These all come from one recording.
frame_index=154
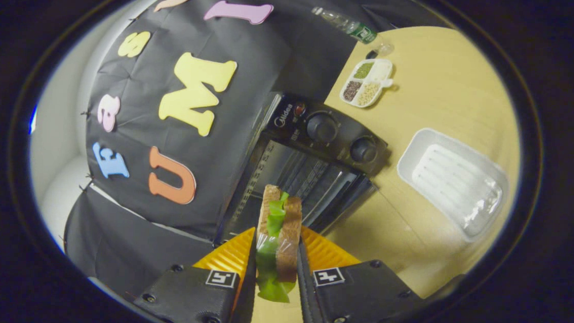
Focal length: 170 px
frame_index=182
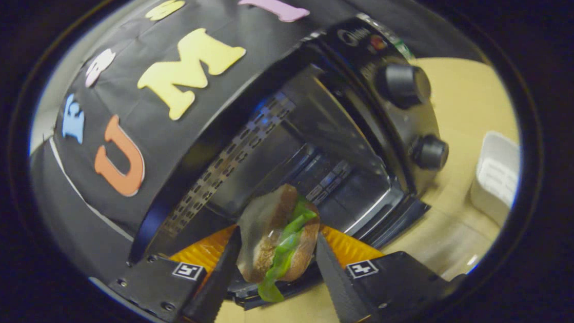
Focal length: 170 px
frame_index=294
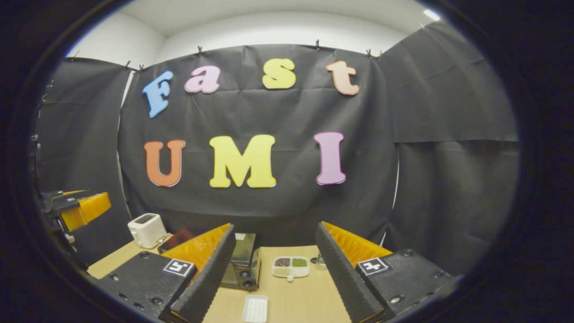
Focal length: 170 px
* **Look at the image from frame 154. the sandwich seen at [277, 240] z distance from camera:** 10.5 centimeters
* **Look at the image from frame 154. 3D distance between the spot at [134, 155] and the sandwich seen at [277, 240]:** 91.7 centimeters
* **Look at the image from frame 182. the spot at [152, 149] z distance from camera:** 42.0 centimeters
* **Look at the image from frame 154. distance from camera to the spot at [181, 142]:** 60.4 centimeters
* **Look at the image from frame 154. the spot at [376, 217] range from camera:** 21.8 centimeters
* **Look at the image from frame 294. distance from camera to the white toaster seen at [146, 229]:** 52.5 centimeters
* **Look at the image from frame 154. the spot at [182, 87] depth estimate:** 49.7 centimeters
